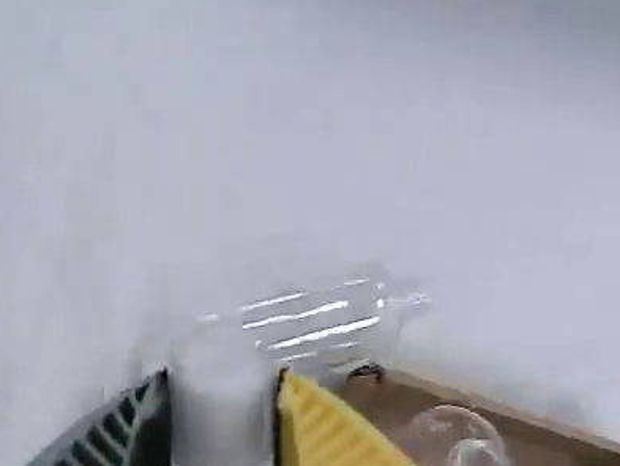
1. does the camera sit more than 20 centimeters from the boxed bottle located at column 456, row 452
Yes
2. Estimate the real-world distance between the spot at column 212, row 160 and the spot at column 401, row 45. Measure in cm.
12.5 centimeters
3. Depth reading at the spot at column 532, row 255, in cm?
38.6 centimeters
